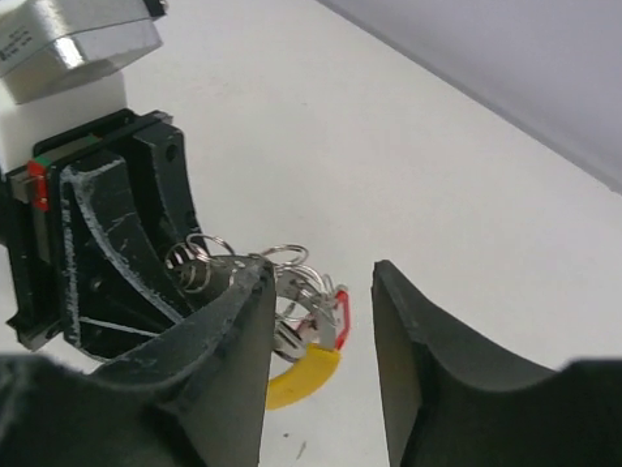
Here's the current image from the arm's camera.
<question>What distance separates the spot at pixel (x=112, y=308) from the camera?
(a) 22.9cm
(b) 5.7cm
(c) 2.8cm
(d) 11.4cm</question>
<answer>(a) 22.9cm</answer>
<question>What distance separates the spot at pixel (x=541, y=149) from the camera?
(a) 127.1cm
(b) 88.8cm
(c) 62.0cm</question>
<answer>(c) 62.0cm</answer>
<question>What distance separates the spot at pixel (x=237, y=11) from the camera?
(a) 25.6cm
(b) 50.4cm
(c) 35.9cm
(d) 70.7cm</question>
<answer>(d) 70.7cm</answer>
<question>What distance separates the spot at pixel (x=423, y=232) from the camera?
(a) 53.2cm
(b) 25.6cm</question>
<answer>(a) 53.2cm</answer>
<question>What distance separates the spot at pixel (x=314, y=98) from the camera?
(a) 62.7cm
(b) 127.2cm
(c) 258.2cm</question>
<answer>(a) 62.7cm</answer>
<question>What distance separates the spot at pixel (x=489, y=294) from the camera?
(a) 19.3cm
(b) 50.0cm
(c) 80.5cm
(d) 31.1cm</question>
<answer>(b) 50.0cm</answer>
